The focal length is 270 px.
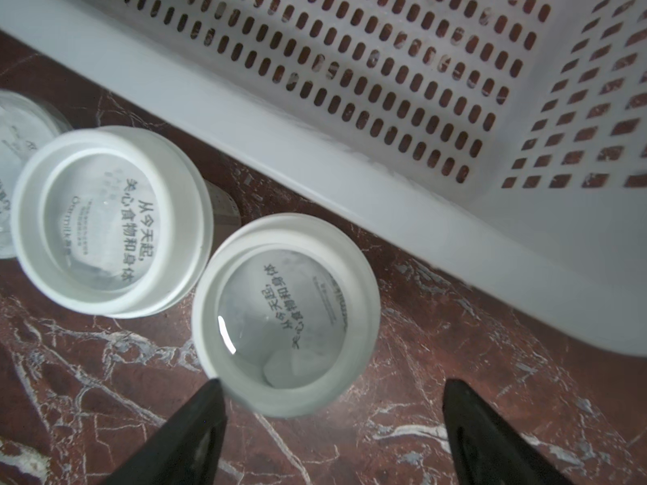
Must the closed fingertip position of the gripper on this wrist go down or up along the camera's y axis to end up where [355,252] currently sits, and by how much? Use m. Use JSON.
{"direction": "up", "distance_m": 0.046}

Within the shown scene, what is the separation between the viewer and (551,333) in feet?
0.538

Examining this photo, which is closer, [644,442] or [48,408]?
[644,442]

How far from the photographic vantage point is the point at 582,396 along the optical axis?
0.539ft

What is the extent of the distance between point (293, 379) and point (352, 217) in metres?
0.070

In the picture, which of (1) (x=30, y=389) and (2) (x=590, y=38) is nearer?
(2) (x=590, y=38)

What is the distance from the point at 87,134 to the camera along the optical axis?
0.330 feet

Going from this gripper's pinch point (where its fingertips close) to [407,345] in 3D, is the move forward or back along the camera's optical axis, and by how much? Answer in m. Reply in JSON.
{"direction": "forward", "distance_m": 0.077}

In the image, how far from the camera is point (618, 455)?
16.4 cm

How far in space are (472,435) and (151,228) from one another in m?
0.131

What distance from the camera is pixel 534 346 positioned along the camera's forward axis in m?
0.165

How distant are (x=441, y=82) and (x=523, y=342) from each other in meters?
0.156

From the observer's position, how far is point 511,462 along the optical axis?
0.061m

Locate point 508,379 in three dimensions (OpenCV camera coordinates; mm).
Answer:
(117, 80, 168)

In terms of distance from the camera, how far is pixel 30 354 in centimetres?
19.8

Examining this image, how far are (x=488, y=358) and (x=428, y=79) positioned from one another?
0.536ft

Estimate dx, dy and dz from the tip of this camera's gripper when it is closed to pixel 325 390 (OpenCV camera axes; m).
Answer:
(-0.003, 0.001, 0.003)

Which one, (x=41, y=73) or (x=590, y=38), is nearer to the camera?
(x=590, y=38)

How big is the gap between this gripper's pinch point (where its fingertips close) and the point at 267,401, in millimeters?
25

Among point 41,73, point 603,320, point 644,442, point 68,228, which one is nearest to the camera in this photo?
point 603,320

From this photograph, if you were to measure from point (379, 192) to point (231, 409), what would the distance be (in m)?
0.182

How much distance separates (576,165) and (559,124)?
2.9 cm

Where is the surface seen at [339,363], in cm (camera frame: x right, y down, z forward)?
(0.6, 4.1, 9.9)

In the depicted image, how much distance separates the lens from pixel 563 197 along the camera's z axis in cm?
11.0

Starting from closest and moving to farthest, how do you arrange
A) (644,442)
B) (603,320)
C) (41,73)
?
1. (603,320)
2. (644,442)
3. (41,73)

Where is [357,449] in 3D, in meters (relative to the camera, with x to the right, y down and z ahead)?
(0.023, 0.126, 0.179)

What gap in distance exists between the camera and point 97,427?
19.6 centimetres
